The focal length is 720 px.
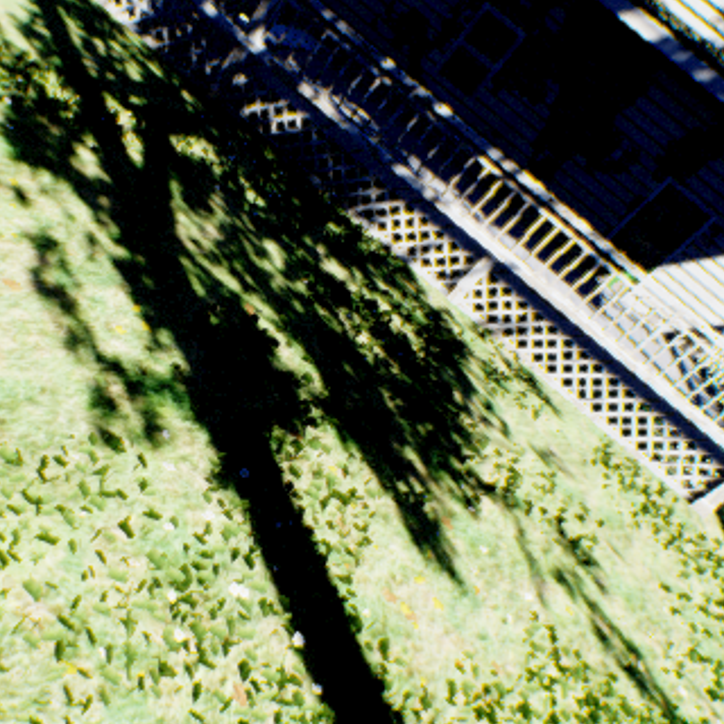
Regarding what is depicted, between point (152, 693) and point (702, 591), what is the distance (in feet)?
26.5

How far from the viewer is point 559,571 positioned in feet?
24.6

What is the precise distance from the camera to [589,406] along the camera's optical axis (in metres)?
12.1

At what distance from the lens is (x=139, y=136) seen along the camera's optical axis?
27.4 feet

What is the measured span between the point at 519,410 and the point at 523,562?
340 cm

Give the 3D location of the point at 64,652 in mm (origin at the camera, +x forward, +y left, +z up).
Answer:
(3253, 1441, -1408)

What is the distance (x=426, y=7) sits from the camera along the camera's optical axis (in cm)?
1519

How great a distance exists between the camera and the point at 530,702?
5.58 meters

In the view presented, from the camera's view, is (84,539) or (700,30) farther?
(700,30)

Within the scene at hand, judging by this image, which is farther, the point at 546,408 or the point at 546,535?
the point at 546,408

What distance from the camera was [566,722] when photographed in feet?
18.7

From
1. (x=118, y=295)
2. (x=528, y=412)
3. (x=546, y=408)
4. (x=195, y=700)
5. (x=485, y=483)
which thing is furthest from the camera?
(x=546, y=408)

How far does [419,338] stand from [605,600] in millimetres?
3723

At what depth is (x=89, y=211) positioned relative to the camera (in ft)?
21.1

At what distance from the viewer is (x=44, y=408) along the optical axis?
169 inches

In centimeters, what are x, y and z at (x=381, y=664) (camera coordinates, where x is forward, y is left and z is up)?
(471, -9, -197)

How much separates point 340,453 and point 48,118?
4.66 meters

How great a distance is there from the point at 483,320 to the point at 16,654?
9.74 meters

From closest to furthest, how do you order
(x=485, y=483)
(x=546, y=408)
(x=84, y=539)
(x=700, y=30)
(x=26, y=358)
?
(x=84, y=539) → (x=26, y=358) → (x=485, y=483) → (x=546, y=408) → (x=700, y=30)

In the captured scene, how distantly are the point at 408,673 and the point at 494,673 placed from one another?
3.02 feet

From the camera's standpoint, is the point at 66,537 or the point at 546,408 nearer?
the point at 66,537

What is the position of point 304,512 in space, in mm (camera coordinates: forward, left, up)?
(5176, 447, -1091)

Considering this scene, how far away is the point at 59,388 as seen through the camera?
4.52 m
